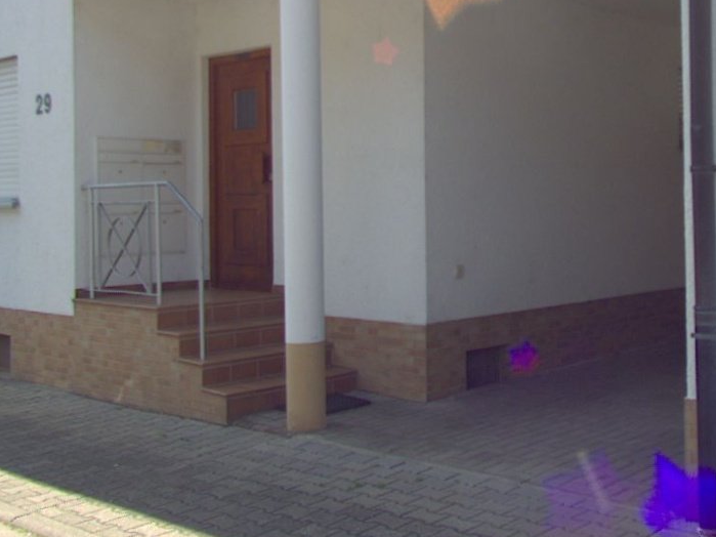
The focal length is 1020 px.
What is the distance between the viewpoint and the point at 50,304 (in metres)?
8.72

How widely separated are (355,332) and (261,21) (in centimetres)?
270

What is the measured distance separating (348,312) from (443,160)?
1343mm

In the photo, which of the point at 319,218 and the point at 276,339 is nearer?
the point at 319,218

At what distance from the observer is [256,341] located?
790cm

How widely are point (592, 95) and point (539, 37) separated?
35.8 inches

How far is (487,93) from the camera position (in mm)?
7735

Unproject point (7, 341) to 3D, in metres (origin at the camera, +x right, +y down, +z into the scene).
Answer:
(-3.12, 0.62, 9.56)

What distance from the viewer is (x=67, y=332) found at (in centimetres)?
855

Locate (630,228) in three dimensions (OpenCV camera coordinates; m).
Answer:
(2.52, -0.36, 9.25)

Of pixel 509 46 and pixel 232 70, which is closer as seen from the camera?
pixel 509 46

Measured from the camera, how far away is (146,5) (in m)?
8.83

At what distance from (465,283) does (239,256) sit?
2.32 meters

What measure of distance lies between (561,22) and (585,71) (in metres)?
0.51

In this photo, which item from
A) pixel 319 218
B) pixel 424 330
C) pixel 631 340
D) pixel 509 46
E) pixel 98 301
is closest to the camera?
pixel 319 218

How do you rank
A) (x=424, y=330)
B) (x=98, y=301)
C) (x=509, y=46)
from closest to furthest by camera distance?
(x=424, y=330)
(x=509, y=46)
(x=98, y=301)

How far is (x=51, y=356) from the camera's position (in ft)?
28.6

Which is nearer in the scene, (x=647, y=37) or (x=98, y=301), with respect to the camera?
(x=98, y=301)

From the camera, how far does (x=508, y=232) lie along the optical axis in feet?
26.2

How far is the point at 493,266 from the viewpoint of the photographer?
7817 mm

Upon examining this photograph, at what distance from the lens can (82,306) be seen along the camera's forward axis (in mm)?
8329

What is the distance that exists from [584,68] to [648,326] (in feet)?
8.23

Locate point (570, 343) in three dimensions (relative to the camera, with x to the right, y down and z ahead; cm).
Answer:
(181, 62, 862)
